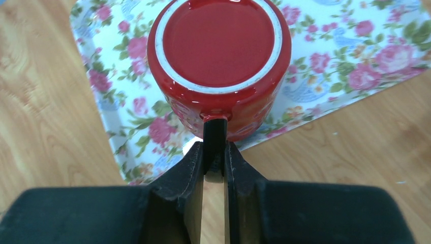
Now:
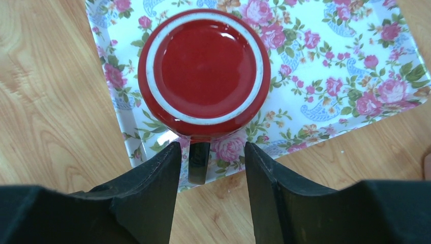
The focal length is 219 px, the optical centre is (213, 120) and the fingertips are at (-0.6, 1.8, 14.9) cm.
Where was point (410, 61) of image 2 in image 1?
[414, 19]
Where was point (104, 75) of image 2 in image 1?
[89, 80]
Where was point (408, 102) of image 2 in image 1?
[413, 69]
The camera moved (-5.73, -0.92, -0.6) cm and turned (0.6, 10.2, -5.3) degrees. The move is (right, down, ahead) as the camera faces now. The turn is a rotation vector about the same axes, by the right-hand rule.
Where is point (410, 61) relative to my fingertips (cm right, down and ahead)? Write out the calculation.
Match in image 1: (414, 19)
Lens distortion: small
Without the rotation = (414, 19) rotated by (-0.6, -10.2, 5.3) degrees = (358, 49)
Disparity in x = 358 − 410 = -52 px
Pixels from centre = 358 − 213 = 145 px
Depth = (focal length × move right − pixels from centre × move ahead) / disparity = (219 × (-5.73) − 145 × (-0.6)) / (-52) = (-1254.87 − (-87)) / (-52) = -1167.87 / (-52) = 22.5 cm
Right of the camera ≈ 20.6 cm
Down from the camera ≈ -6.2 cm
Offset = (right, down, depth) − fingertips = (20.6, -6.2, 22.5) − (-0.6, 1.8, 14.9) = (21.2, -8.0, 7.6) cm
Between the fingers? no
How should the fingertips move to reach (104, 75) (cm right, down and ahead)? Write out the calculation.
Match in image 1: (89, 80)
Lens distortion: small
Without the rotation = (89, 80) rotated by (-0.6, -10.2, 5.3) degrees = (36, 63)
Disparity in x = 36 − 104 = -68 px
Pixels from centre = 36 − 213 = -177 px
Depth = (focal length × move right − pixels from centre × move ahead) / disparity = (219 × (-5.73) − (-177) × (-0.6)) / (-68) = (-1254.87 − 106.2) / (-68) = -1361.07 / (-68) = 20.0 cm
Right of the camera = (x − centre x) × depth / focal length = (104 − 213) × 20.0 / 219 = -10.0 cm
Down from the camera = (y − centre y) × depth / focal length = (75 − 120) × 20.0 / 219 = -4.1 cm
Offset = (right, down, depth) − fingertips = (-10.0, -4.1, 20.0) − (-0.6, 1.8, 14.9) = (-9.4, -5.9, 5.1) cm
Between the fingers? no
